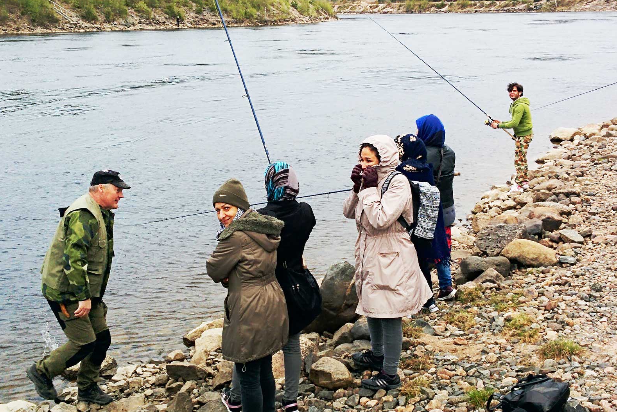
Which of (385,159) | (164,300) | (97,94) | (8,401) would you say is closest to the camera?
(385,159)

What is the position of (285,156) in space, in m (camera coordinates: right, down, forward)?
(-0.46, -0.98, 14.80)

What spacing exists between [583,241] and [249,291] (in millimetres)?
4955

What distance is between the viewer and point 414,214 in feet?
16.6

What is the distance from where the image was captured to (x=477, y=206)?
35.8ft

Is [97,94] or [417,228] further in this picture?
[97,94]

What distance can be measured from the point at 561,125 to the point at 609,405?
14.8m

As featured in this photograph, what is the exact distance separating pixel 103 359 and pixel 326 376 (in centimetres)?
168

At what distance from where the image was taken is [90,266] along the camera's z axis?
5083mm

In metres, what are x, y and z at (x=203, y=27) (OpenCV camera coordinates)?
(-9.12, -15.47, 64.86)

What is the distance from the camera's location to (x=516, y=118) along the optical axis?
33.7 feet

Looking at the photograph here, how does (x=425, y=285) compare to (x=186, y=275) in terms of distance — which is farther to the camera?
(x=186, y=275)

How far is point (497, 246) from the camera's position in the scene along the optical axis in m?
7.90

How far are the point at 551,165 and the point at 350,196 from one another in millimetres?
9080

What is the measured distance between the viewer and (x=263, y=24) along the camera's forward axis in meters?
72.0

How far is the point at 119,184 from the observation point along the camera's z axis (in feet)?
16.7

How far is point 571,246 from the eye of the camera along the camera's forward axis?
25.7ft

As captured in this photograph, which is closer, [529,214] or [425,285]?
[425,285]

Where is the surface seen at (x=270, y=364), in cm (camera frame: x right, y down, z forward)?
(-23, 95, 444)

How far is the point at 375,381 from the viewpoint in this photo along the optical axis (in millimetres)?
5055

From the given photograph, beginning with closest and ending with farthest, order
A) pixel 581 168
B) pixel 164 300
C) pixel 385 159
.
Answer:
pixel 385 159, pixel 164 300, pixel 581 168

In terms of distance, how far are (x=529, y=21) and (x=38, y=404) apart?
75.7 metres

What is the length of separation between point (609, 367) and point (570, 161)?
870 centimetres
